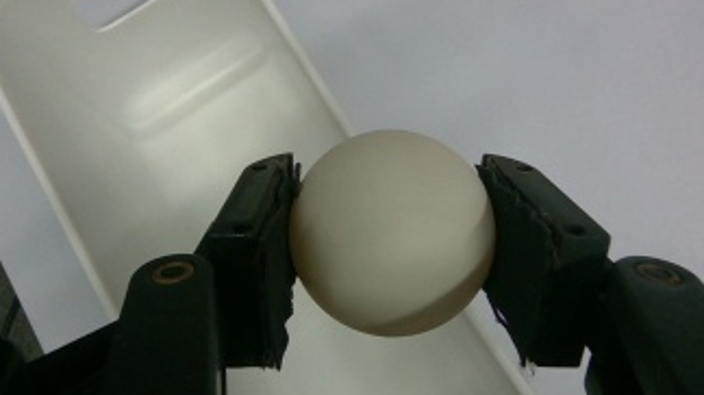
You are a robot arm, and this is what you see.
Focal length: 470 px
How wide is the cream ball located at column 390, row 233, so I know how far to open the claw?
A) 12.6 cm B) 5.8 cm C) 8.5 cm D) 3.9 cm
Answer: D
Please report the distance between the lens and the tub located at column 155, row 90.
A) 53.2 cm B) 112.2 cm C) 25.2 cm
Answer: C
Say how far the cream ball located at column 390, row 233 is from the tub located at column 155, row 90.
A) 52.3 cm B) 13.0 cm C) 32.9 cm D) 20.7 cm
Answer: D
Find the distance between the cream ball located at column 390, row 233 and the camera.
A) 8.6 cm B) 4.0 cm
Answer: A
